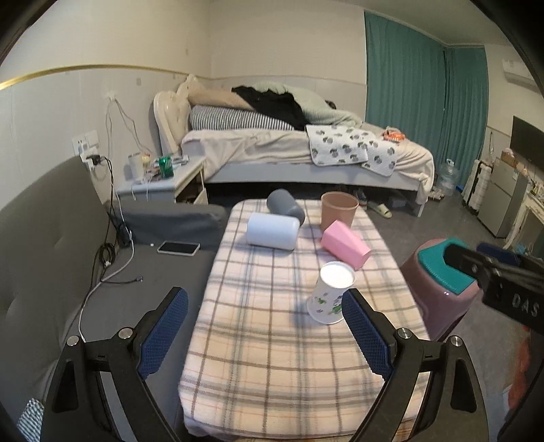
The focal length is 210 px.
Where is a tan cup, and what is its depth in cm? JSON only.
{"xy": [338, 210], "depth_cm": 42.6}
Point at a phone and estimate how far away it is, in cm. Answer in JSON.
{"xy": [179, 248], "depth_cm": 74.6}
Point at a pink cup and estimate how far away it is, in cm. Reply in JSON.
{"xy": [344, 244], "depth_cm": 38.5}
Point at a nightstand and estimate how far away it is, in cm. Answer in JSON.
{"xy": [163, 183], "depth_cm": 89.7}
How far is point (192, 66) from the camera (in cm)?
155.3
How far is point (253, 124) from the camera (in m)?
1.357
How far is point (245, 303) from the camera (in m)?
0.338
